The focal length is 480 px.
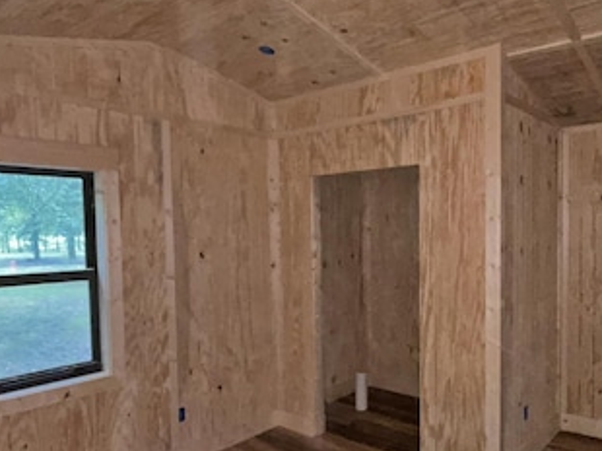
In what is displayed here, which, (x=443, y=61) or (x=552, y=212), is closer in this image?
(x=443, y=61)

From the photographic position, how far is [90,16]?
2.84 metres

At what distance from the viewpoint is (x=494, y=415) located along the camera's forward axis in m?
2.80

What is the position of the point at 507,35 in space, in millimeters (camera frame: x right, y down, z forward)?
(1207, -1078, 2722)

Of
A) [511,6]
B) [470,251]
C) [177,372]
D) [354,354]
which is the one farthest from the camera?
[354,354]

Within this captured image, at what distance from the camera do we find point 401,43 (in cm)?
298

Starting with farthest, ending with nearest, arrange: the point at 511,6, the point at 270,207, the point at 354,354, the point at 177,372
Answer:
1. the point at 354,354
2. the point at 270,207
3. the point at 177,372
4. the point at 511,6

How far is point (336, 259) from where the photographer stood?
4668mm

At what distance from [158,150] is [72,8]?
3.24 feet

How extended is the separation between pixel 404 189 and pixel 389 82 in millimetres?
1598

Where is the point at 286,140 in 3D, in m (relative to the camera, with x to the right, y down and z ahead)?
(-0.08, -0.68, 4.02)

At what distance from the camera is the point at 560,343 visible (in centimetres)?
375

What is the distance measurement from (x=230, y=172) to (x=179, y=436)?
198 centimetres

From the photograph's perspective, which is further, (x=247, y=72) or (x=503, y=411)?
(x=247, y=72)

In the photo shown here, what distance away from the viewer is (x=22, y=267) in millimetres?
3046

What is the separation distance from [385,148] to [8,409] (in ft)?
9.08

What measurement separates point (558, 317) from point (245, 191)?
2.76 m

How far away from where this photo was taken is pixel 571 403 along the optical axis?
3.68 m

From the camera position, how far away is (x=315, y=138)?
380 cm

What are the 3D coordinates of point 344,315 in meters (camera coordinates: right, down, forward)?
(0.48, 0.93, 4.80)

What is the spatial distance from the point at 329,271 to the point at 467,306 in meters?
1.75

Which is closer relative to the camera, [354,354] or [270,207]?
[270,207]

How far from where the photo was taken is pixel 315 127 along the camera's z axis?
12.4 ft
